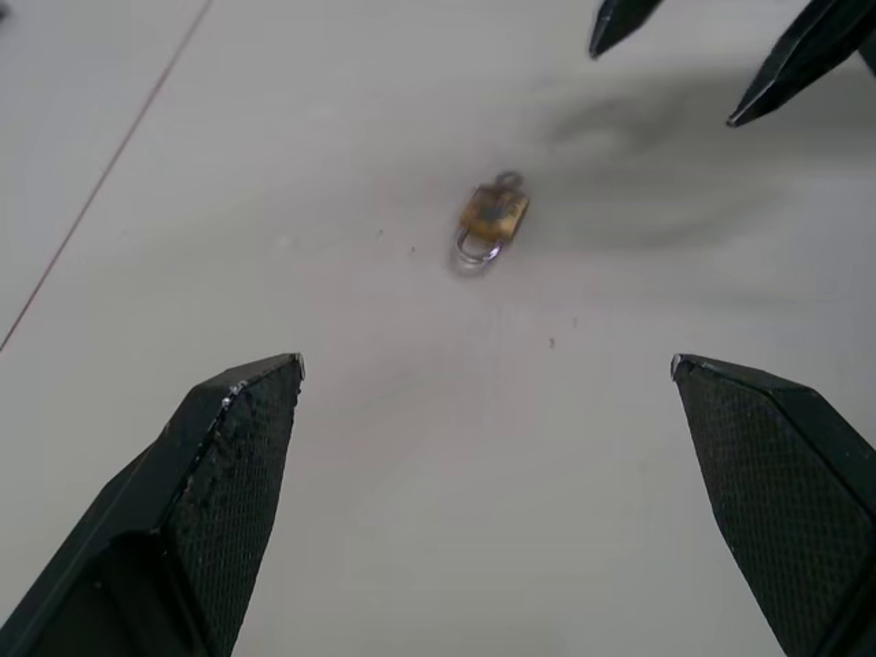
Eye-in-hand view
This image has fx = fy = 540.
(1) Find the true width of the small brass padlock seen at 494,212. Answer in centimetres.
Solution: The width across the small brass padlock seen at 494,212 works out to 2.3 cm.
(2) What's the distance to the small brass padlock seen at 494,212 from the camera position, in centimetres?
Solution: The small brass padlock seen at 494,212 sits 21.3 cm from the camera.
